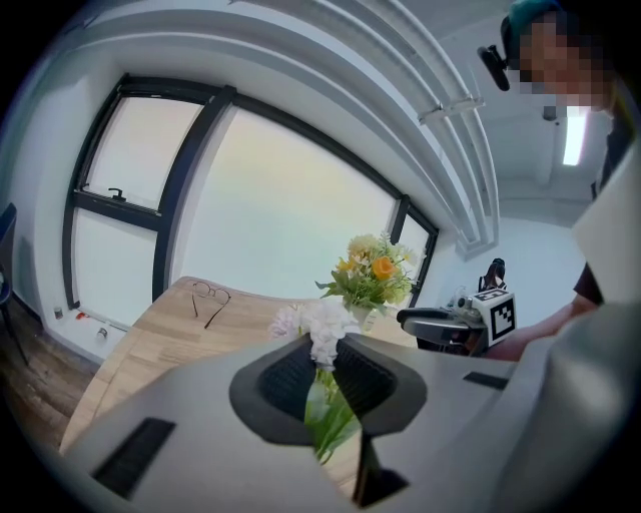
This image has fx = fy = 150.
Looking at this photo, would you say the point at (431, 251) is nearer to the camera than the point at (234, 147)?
Nope.
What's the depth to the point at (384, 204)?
130.9 centimetres.
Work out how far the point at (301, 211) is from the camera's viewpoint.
99.1 centimetres.
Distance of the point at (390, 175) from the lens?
111.7 centimetres.
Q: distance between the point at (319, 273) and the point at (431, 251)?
163.6 centimetres.
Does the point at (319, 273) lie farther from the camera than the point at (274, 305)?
Yep.
